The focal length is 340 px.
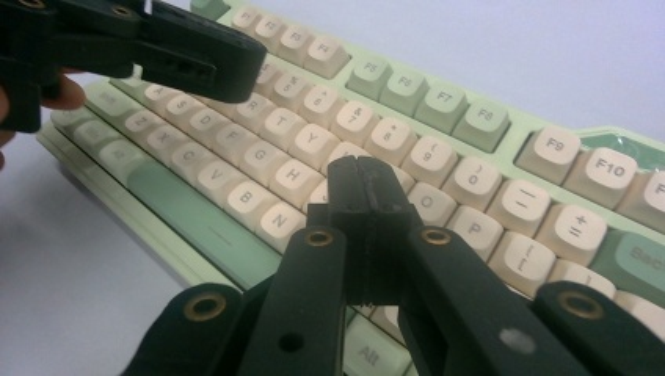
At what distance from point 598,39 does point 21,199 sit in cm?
35.4

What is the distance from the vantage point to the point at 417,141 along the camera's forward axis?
0.457 ft

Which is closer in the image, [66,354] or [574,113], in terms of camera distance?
[66,354]

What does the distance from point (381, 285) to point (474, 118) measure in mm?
93

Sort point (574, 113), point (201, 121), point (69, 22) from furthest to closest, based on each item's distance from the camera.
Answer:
point (574, 113) → point (201, 121) → point (69, 22)

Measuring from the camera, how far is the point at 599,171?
122 mm

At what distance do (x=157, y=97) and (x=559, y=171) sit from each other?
7.34 inches

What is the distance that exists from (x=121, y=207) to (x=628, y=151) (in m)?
0.214

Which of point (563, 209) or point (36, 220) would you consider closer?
point (563, 209)

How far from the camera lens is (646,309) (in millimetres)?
103

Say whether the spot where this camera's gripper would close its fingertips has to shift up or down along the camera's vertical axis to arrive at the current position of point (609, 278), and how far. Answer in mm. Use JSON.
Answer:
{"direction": "down", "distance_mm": 23}

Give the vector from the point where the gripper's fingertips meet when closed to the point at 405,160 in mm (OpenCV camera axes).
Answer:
(21, -18, 28)

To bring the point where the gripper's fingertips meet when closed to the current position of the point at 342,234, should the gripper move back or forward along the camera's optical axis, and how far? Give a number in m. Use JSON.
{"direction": "back", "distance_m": 0.038}

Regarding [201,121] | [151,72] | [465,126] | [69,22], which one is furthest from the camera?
[201,121]

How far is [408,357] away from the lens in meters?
0.104

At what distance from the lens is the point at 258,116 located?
0.161 m

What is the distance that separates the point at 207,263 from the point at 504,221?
0.113m

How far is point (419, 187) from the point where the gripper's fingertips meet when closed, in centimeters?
3.3

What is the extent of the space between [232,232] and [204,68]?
61 mm

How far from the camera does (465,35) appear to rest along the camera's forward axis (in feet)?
0.746

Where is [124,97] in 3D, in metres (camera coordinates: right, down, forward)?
(-0.110, -0.048, 0.179)

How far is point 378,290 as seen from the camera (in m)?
0.080

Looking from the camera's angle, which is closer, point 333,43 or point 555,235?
point 555,235

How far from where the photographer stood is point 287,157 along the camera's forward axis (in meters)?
0.150

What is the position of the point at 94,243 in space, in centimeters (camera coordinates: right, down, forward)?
(-11.8, 2.8, 16.8)

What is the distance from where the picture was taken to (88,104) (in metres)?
0.183

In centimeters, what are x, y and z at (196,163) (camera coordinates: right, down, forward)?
(-6.0, -1.1, 15.1)
